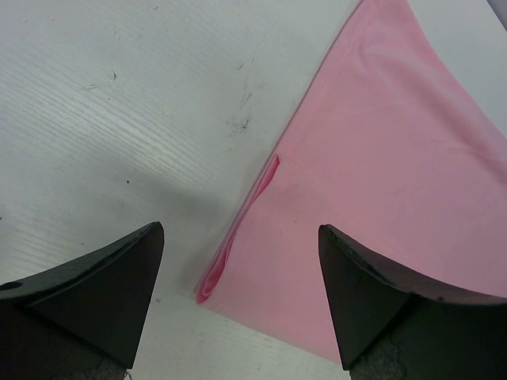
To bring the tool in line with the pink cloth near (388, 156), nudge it right.
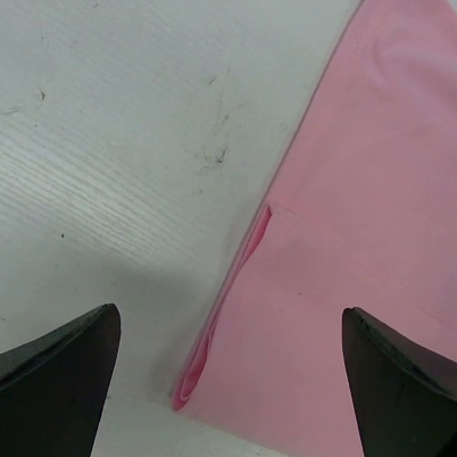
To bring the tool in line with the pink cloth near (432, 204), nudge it right.
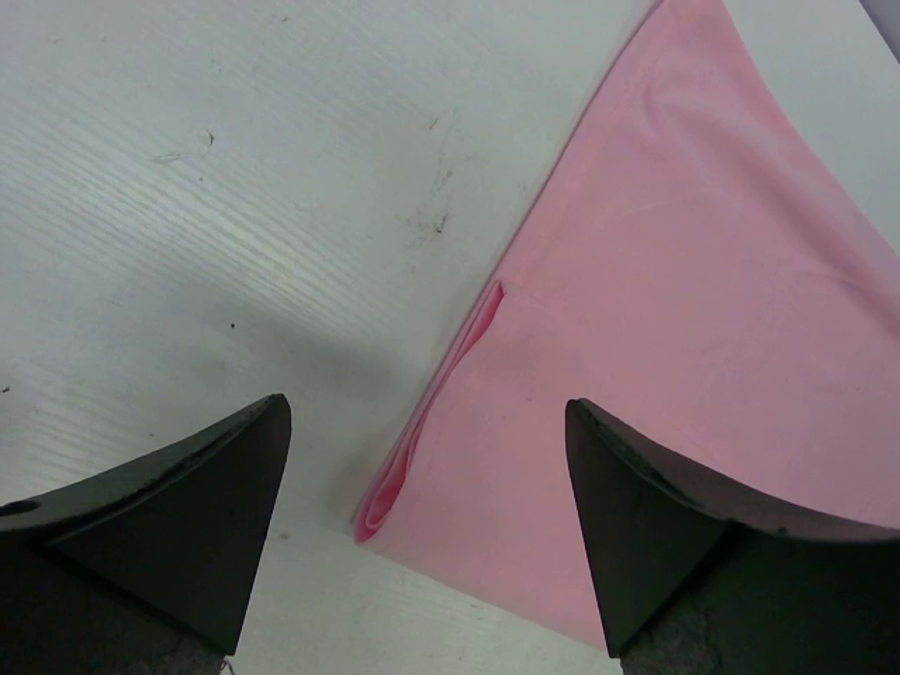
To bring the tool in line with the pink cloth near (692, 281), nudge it right.
